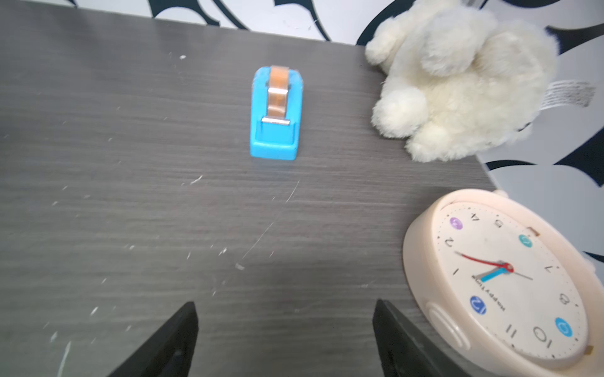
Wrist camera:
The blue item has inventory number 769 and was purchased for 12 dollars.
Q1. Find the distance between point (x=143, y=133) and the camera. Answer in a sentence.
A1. Relative to the camera, point (x=143, y=133) sits at a depth of 22.4 cm.

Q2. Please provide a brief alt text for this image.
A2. Tape dispenser, plush toy and clock on a dark tabletop

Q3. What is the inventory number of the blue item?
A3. The inventory number of the blue item is 769.

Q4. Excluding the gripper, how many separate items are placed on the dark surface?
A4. Three items

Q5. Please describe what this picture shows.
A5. A blue tape dispenser, a white plush toy and a round pale pink clock are on a dark wood-grain surface, with two dark gripper fingers visible at the bottom edge.

